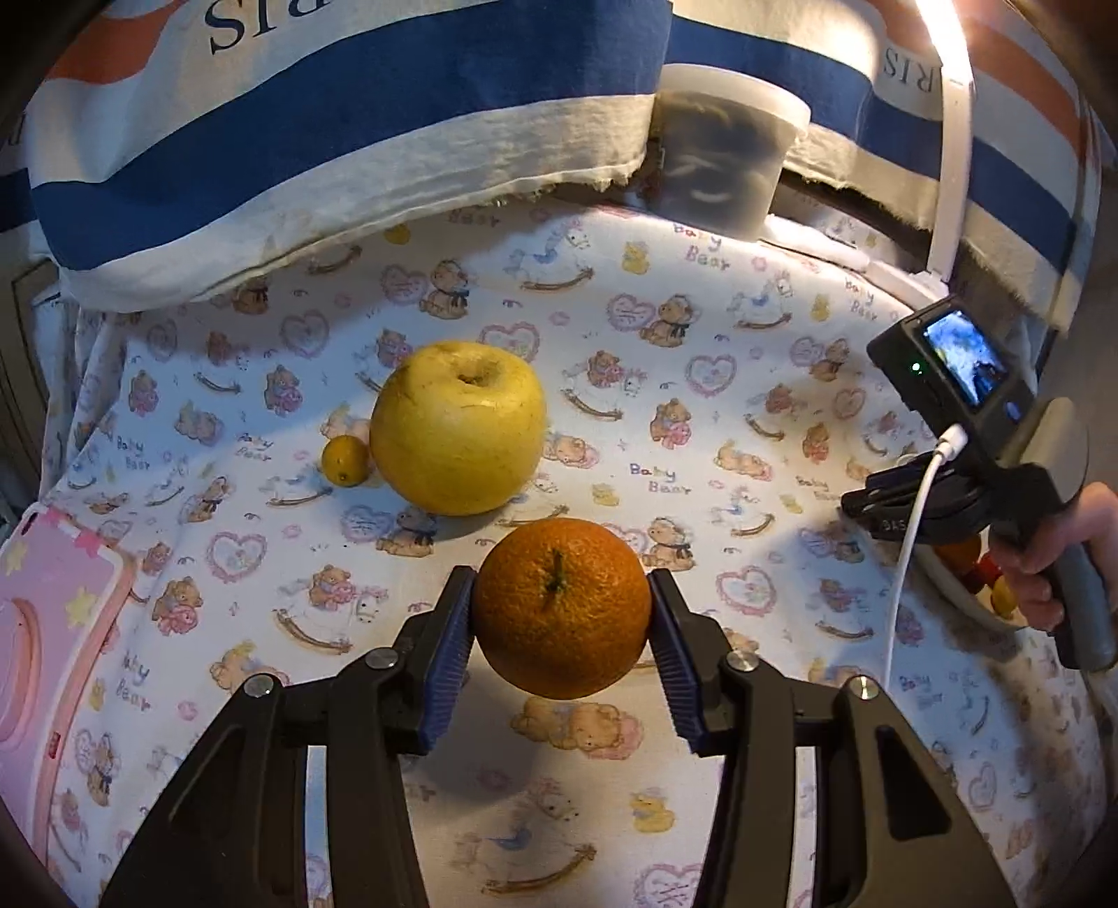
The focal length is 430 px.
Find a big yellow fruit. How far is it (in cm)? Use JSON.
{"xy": [460, 420], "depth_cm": 17.6}
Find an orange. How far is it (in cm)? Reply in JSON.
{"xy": [560, 610], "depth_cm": 9.5}
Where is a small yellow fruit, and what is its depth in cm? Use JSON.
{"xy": [343, 455], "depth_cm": 20.8}
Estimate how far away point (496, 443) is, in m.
0.184
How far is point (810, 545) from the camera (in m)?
0.231
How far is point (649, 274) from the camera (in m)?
0.220
